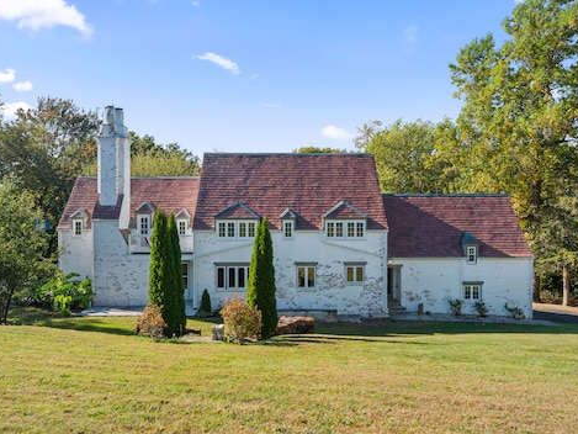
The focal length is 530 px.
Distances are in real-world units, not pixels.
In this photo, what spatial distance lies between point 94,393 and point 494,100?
32.7 meters

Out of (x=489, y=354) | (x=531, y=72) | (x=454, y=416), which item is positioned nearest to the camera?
(x=454, y=416)

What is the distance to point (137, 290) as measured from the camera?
2948 centimetres

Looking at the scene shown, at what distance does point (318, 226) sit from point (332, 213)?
0.97 m

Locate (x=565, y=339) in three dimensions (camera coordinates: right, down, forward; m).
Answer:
(10.78, 4.79, 20.67)

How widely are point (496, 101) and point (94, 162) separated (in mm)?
35804

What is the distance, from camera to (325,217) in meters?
27.7

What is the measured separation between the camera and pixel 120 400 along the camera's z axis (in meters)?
9.99

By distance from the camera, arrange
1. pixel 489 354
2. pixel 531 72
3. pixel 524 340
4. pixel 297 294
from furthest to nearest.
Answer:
pixel 531 72 > pixel 297 294 > pixel 524 340 > pixel 489 354

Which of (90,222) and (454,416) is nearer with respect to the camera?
(454,416)

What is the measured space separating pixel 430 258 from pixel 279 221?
8.36m

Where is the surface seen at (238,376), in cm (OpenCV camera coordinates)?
(-115, 362, 1198)

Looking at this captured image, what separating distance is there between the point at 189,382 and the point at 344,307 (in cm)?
1716

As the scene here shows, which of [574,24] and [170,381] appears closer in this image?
[170,381]

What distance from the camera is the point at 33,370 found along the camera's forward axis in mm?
11735

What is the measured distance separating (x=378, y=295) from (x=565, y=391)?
1595cm

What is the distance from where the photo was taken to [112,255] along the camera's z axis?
29.4 metres

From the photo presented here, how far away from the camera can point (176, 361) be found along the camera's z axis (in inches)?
530

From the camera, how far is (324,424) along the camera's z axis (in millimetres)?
9251

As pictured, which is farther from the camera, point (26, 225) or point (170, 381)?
point (26, 225)

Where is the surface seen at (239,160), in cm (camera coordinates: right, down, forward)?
(-282, -321, 3022)

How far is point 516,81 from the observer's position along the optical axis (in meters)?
34.2

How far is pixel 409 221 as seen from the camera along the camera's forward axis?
1178 inches
